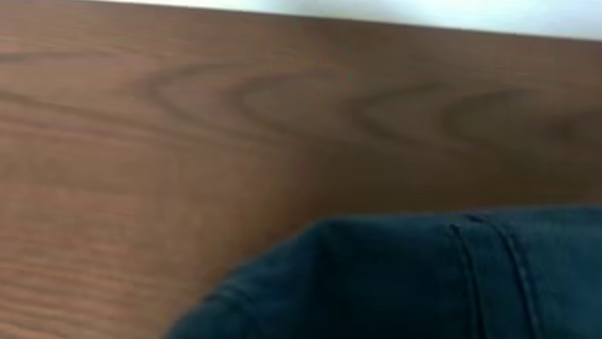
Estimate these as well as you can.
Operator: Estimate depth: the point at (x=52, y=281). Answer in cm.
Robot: Somewhere near 45.2 cm.
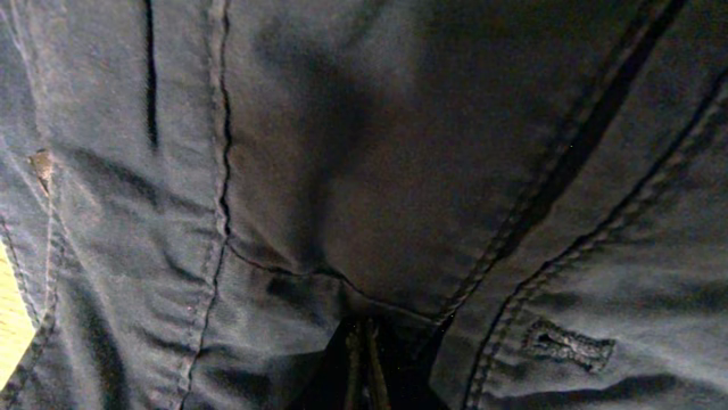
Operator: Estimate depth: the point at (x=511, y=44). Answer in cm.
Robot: Somewhere near 6.4 cm.
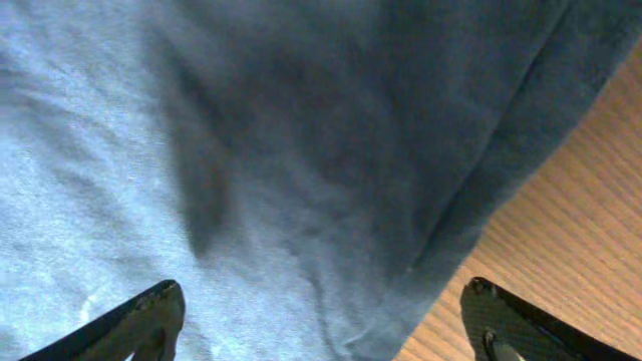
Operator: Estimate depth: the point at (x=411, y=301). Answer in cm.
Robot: Somewhere near 11.4 cm.
